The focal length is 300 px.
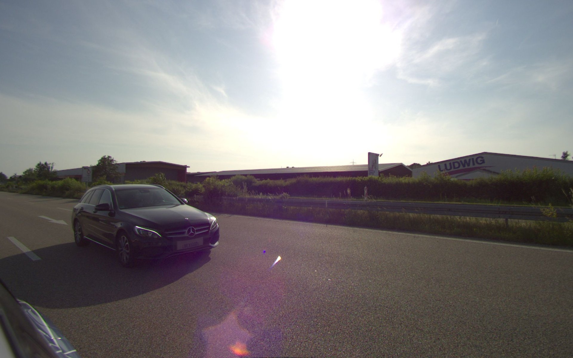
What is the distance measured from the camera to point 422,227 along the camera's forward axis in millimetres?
8719

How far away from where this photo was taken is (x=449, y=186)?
28.4 m

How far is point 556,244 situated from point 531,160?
144 ft

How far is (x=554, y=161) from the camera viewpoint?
38.6 meters

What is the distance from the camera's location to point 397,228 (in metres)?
8.96

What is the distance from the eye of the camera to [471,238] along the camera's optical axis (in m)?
7.38

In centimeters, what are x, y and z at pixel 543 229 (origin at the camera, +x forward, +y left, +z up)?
(736, -646, -124)

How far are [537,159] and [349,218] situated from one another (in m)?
43.5

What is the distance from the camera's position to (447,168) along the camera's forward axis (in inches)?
1844

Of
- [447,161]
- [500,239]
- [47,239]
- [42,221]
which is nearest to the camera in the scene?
[500,239]

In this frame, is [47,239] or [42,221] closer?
[47,239]

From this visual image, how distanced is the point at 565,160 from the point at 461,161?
1145cm

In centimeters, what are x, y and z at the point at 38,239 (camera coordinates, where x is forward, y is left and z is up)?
(818, 669, -165)

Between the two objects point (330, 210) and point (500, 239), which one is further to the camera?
point (330, 210)

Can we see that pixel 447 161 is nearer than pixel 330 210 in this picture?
No

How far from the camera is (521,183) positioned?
80.0ft

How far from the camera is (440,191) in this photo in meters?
28.9

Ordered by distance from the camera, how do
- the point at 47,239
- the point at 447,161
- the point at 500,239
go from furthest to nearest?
the point at 447,161 → the point at 47,239 → the point at 500,239

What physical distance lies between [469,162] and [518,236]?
44179 mm

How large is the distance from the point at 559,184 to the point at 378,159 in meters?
25.0

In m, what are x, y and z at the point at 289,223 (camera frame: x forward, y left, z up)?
(10.50, -0.25, -1.57)

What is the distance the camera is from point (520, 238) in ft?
23.2

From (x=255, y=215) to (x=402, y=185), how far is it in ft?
75.4
